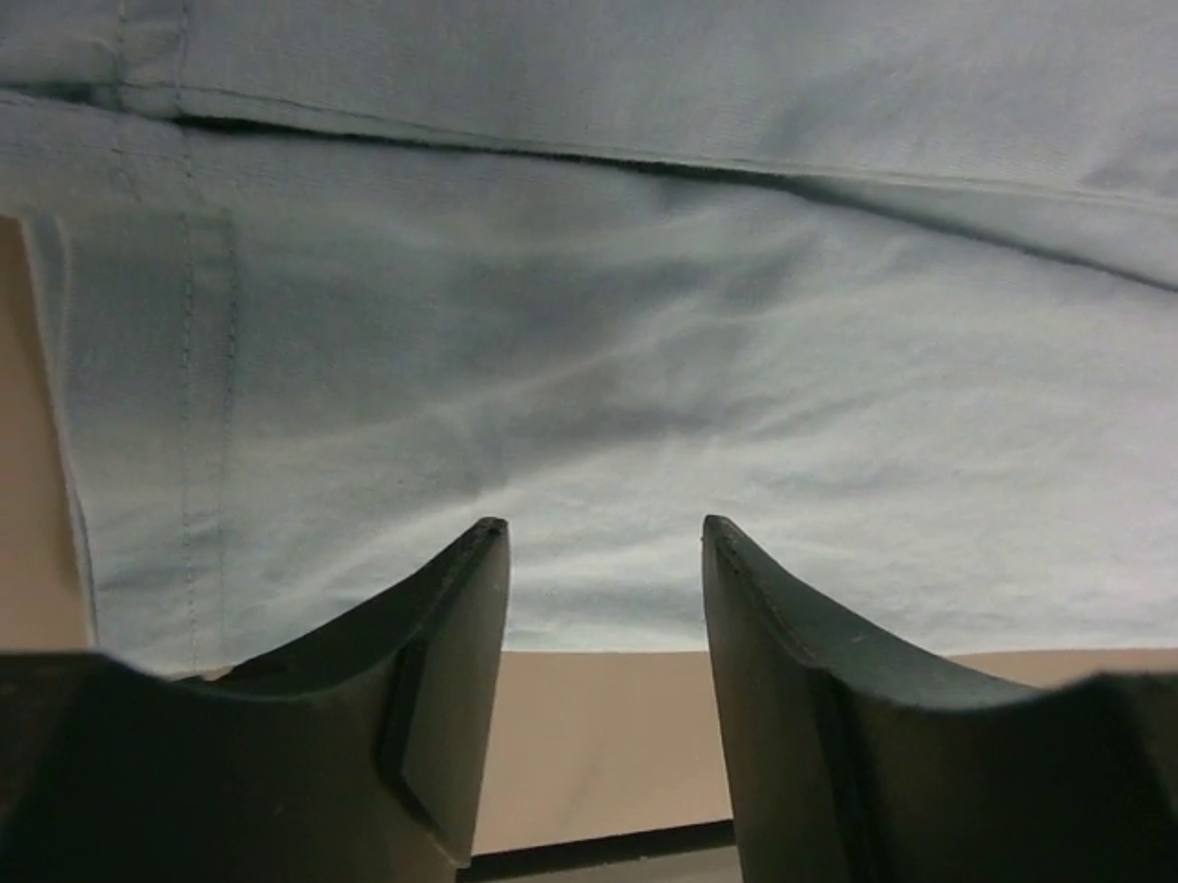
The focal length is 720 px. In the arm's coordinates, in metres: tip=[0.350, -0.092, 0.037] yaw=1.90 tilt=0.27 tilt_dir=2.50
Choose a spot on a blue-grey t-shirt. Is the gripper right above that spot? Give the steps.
Blue-grey t-shirt: at (645, 332)
Spot straight below the gripper: (584, 470)
Offset right in the image ≈ 0.013 m
Offset up in the image ≈ 0.037 m
Image right, in the arm's axes = (cos(yaw), sin(yaw)) = (cos(1.90), sin(1.90)) = (-0.323, 0.946)
Image up, in the arm's axes = (-sin(yaw), cos(yaw)) = (-0.946, -0.323)
Move = offset right × image right + offset up × image up = 0.013 × (-0.323, 0.946) + 0.037 × (-0.946, -0.323) = (-0.039, 0.000) m
Goal = tip + move = (0.350, -0.092) + (-0.039, 0.000) = (0.311, -0.092) m
Distance to move = √((-0.039)² + 0.000²) = 0.039 m
Lined up (within 0.02 m)? 0.039 ≥ 0.02, so no
